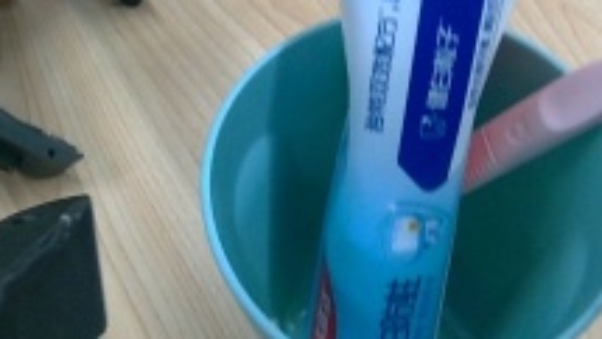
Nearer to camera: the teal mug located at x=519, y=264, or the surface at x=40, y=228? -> The surface at x=40, y=228 is closer to the camera.
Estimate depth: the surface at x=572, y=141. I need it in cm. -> Approximately 13.5 cm.
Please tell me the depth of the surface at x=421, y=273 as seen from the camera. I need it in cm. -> Somewhere near 13.3 cm.
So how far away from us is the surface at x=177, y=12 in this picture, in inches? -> About 11.3 in.
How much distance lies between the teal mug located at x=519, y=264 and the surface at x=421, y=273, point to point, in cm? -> approx 4.5 cm
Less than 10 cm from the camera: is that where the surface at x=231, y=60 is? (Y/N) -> N.
